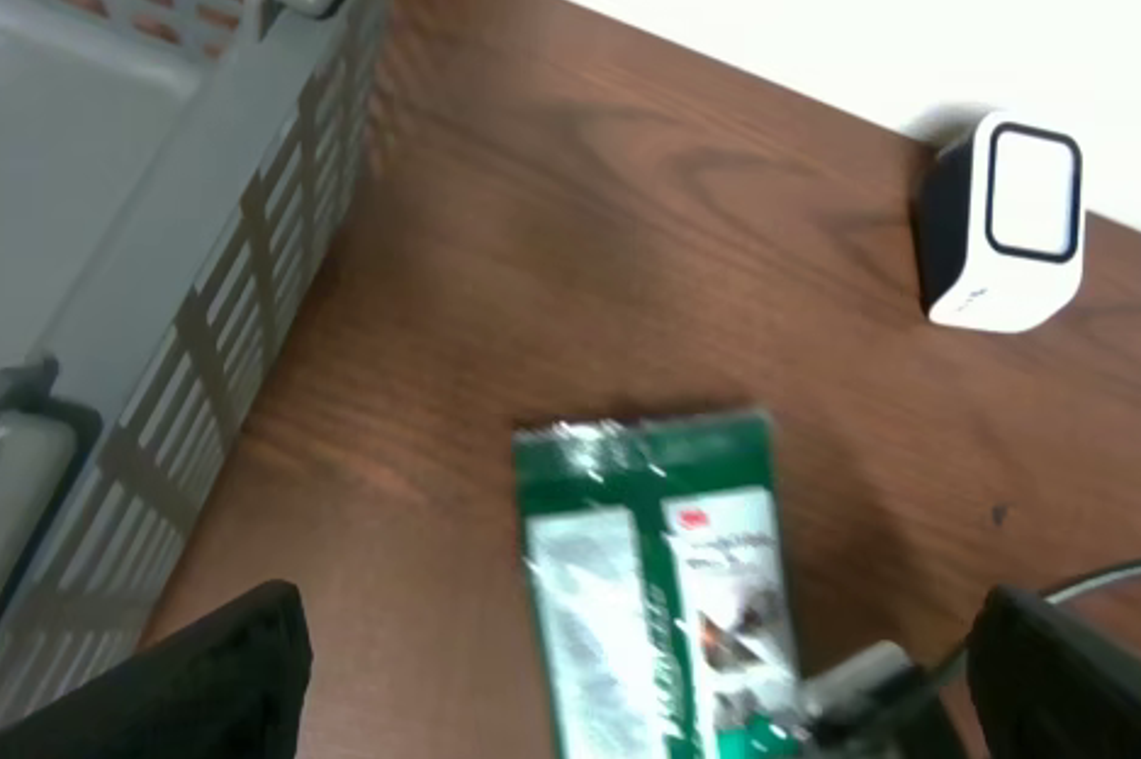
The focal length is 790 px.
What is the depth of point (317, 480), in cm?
38.7
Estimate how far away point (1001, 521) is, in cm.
49.4
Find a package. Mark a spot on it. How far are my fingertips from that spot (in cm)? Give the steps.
Where the fingertips would meet: pixel (627, 626), depth ≈ 9.5 cm
Package: pixel (645, 495), depth ≈ 41.9 cm
Ahead = object depth − fingertip depth = 41.9 − 9.5 = 32.4 cm
Right of the fingertips ≈ 0.7 cm
Down from the fingertips ≈ 4.5 cm
Total distance = √(ahead² + right² + down²) = √(32.4² + 0.7² + 4.5²) = 32.7 cm
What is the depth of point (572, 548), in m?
0.402
